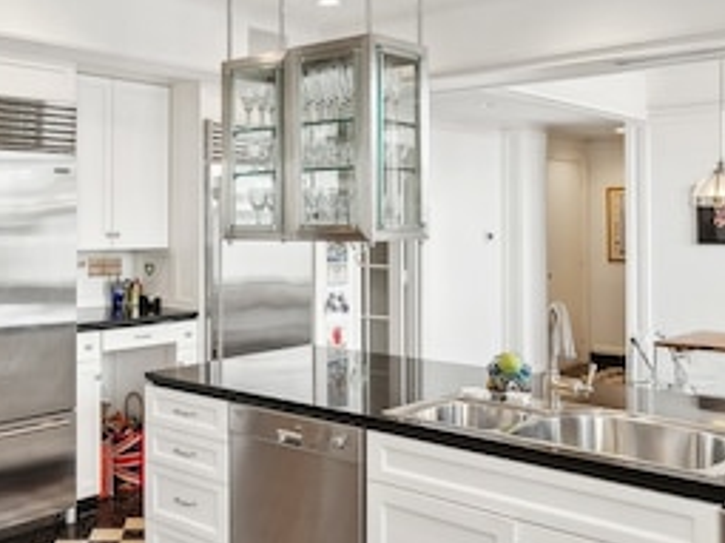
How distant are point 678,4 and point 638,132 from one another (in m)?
3.92

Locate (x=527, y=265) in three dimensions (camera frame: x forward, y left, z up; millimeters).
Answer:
(8614, -1461, 67)

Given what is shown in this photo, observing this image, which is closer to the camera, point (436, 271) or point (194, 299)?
point (194, 299)

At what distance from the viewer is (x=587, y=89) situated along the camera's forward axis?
7.20 metres

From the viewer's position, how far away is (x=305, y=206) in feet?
11.5

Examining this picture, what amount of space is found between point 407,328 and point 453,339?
0.75 meters

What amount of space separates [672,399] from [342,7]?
9.79 feet

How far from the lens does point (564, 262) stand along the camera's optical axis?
10.4m

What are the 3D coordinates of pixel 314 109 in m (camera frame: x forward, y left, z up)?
(3.51, 0.21, 0.64)

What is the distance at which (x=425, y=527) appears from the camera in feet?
8.97

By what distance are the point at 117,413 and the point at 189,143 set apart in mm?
1695

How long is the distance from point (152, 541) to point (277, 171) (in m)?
1.58

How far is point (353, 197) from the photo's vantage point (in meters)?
3.37

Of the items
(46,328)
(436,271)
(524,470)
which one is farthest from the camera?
(436,271)

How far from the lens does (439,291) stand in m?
7.51

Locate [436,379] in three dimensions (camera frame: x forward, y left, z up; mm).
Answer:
(3526, -260, -410)

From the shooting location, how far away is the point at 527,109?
7244 mm

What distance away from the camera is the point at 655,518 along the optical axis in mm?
2317

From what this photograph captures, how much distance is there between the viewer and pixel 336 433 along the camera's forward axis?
293cm

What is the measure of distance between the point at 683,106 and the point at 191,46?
4802mm

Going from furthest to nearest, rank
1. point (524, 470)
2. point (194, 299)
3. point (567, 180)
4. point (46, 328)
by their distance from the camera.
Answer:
1. point (567, 180)
2. point (194, 299)
3. point (46, 328)
4. point (524, 470)

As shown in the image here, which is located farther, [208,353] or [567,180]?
[567,180]

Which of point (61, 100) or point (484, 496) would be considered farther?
point (61, 100)
